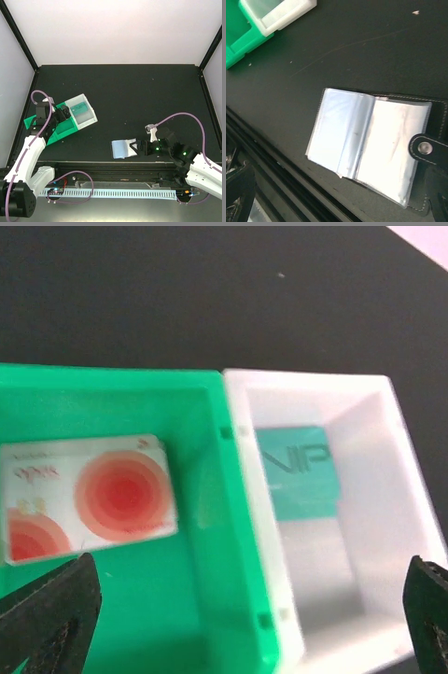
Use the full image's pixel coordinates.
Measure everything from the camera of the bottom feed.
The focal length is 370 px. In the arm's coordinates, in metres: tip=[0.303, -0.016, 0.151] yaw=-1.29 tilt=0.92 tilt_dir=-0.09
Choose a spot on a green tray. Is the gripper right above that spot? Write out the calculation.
Green tray: pixel (221, 598)
Going straight down, the gripper lands at: (152, 590)
Error right in the image ~ 0.029 m
Error up in the image ~ -0.005 m
Image right, in the arm's axes = (cos(yaw), sin(yaw)) = (cos(-1.29), sin(-1.29)) = (0.277, -0.961)
Image up, in the arm's axes = (-sin(yaw), cos(yaw)) = (0.961, 0.277)
Move = error right * image right + error up * image up = 0.029 * (0.277, -0.961) + (-0.005) * (0.961, 0.277) = (0.003, -0.029) m
Target = tip + move = (0.303, -0.016) + (0.003, -0.029) = (0.306, -0.045) m
Length of the move = sqrt(0.003**2 + (-0.029)**2) = 0.029 m
Lined up (within 0.02 m)? 0.029 >= 0.02, so no
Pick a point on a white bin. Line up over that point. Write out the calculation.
White bin: pixel (375, 507)
Going straight down, the gripper lands at: (152, 590)
Error right in the image ~ 0.139 m
Error up in the image ~ 0.056 m
Image right, in the arm's axes = (cos(yaw), sin(yaw)) = (cos(-1.29), sin(-1.29)) = (0.277, -0.961)
Image up, in the arm's axes = (-sin(yaw), cos(yaw)) = (0.961, 0.277)
Move = error right * image right + error up * image up = 0.139 * (0.277, -0.961) + 0.056 * (0.961, 0.277) = (0.092, -0.118) m
Target = tip + move = (0.303, -0.016) + (0.092, -0.118) = (0.395, -0.134) m
Length of the move = sqrt(0.092**2 + (-0.118)**2) = 0.150 m
Lined up before moving (within 0.02 m)? 0.150 >= 0.02, so no
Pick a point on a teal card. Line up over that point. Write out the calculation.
Teal card: pixel (300, 471)
Going straight down, the gripper lands at: (152, 590)
Error right in the image ~ 0.093 m
Error up in the image ~ 0.082 m
Image right, in the arm's axes = (cos(yaw), sin(yaw)) = (cos(-1.29), sin(-1.29)) = (0.277, -0.961)
Image up, in the arm's axes = (-sin(yaw), cos(yaw)) = (0.961, 0.277)
Move = error right * image right + error up * image up = 0.093 * (0.277, -0.961) + 0.082 * (0.961, 0.277) = (0.105, -0.067) m
Target = tip + move = (0.303, -0.016) + (0.105, -0.067) = (0.408, -0.083) m
Length of the move = sqrt(0.105**2 + (-0.067)**2) = 0.125 m
Lined up before moving (within 0.02 m)? 0.125 >= 0.02, so no
